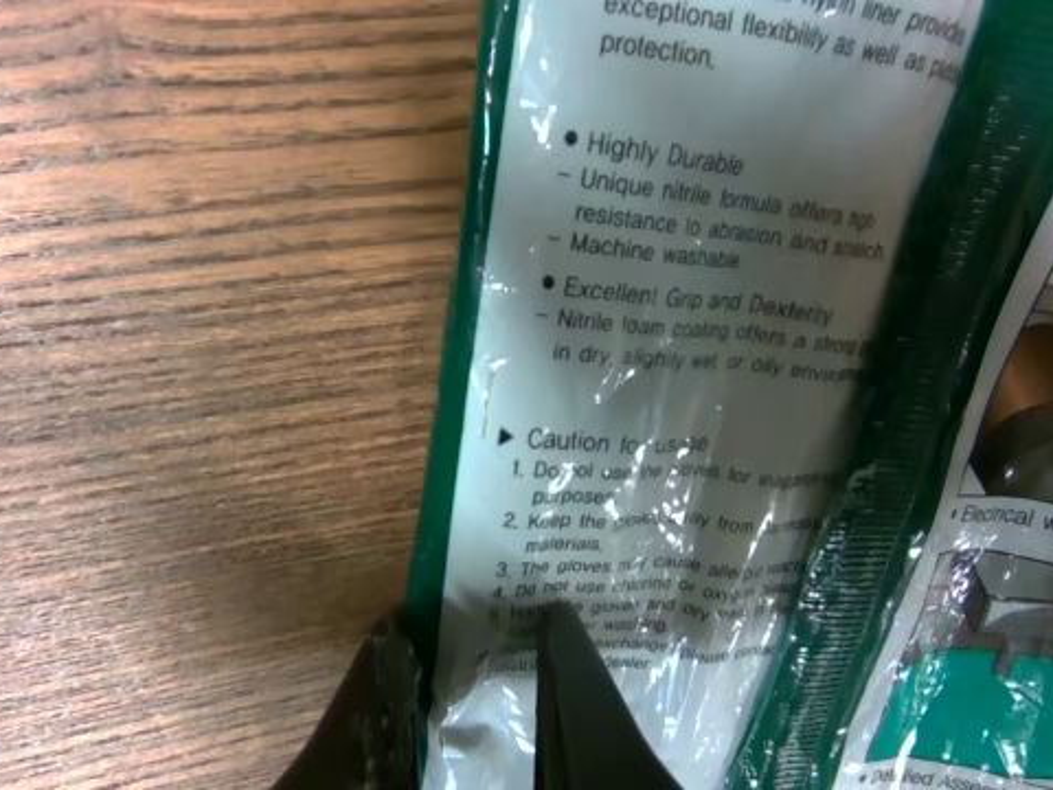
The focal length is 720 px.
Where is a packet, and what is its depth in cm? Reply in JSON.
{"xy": [705, 130], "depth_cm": 7.8}
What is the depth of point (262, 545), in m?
0.091
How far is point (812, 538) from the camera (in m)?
0.098
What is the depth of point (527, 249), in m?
0.080
